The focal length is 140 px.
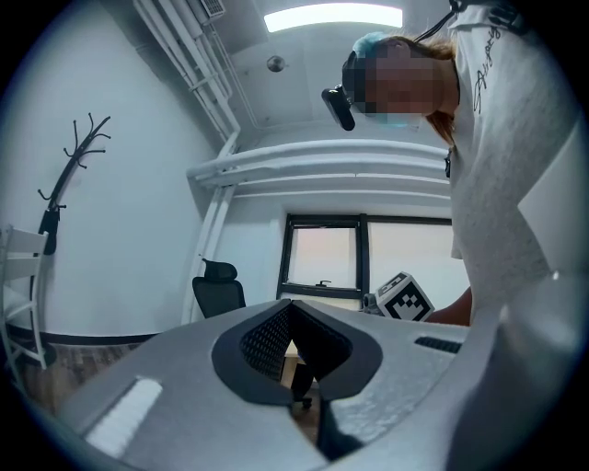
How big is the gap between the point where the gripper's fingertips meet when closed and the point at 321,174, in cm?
137.2

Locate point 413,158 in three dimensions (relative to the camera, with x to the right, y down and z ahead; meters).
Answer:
(1.172, -0.686, 1.000)

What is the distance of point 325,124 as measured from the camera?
1.783 meters

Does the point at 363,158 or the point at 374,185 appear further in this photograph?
the point at 374,185

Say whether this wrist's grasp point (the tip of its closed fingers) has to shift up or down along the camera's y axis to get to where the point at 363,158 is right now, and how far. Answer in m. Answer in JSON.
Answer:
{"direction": "up", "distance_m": 0.704}

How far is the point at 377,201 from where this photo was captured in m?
1.309

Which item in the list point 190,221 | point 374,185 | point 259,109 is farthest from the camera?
point 259,109

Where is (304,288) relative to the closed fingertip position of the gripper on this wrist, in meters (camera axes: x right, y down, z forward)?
(0.127, 0.591, 1.346)

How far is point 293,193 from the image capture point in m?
1.607

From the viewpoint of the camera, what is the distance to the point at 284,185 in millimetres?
1594

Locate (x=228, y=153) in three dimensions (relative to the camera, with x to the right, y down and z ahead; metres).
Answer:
(-0.797, -0.970, 1.548)

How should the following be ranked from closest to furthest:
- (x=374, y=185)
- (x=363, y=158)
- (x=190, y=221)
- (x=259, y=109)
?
(x=363, y=158) < (x=374, y=185) < (x=190, y=221) < (x=259, y=109)

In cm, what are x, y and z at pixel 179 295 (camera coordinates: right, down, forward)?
(-135.4, 80.2, 132.8)

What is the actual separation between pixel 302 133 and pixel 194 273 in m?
2.321

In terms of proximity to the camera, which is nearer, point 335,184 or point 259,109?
point 335,184

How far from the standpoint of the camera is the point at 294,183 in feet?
5.087

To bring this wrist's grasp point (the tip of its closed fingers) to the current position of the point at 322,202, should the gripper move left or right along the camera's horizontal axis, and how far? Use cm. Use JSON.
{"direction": "right", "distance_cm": 32.4}

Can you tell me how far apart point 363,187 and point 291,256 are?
45.73 inches

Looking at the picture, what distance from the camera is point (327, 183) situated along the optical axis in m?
1.480

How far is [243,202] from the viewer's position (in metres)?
1.740

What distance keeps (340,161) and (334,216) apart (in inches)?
26.96

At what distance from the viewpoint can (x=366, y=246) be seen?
1408 mm

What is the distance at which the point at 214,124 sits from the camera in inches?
57.80

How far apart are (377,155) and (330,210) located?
0.773 meters

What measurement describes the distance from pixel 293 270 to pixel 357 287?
0.743 metres

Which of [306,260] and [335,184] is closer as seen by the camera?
[335,184]

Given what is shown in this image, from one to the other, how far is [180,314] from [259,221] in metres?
1.536
